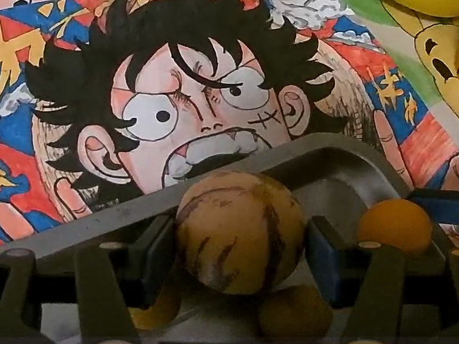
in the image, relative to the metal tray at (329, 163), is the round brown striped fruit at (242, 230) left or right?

Left

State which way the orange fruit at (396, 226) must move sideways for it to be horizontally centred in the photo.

Left

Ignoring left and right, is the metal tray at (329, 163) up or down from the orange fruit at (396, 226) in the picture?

Up

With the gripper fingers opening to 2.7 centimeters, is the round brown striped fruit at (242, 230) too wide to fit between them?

Yes

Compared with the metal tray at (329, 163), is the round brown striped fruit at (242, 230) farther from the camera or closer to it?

Closer

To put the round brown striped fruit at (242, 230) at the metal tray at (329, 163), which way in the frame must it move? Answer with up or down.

Up

